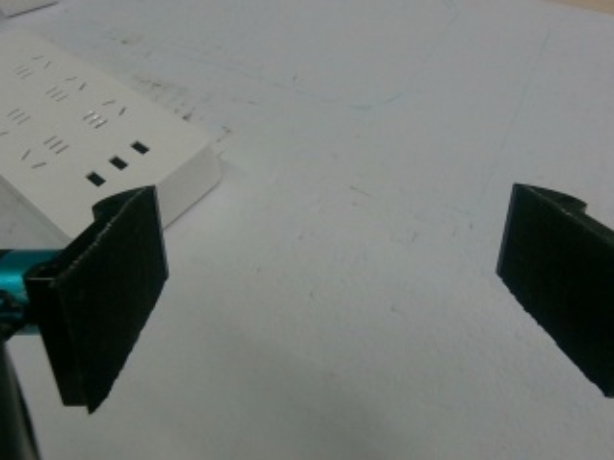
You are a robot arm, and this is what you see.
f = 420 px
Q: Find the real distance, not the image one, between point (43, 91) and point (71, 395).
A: 0.25 metres
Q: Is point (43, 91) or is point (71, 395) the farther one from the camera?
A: point (43, 91)
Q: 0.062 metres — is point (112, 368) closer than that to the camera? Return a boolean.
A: false
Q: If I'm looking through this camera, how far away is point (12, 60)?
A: 0.28 metres
